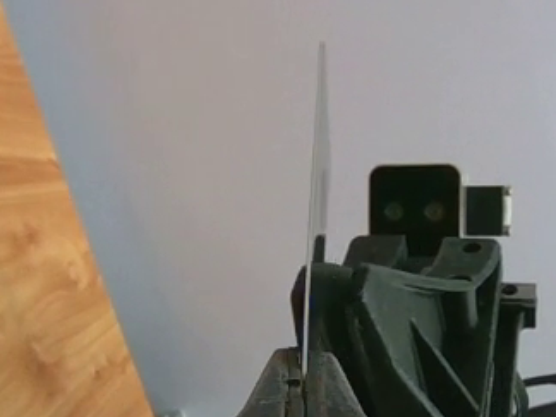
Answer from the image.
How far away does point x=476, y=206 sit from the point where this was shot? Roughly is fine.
327 millimetres
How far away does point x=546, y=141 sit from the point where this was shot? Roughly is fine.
663 millimetres
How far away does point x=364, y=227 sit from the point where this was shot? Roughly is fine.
680 millimetres
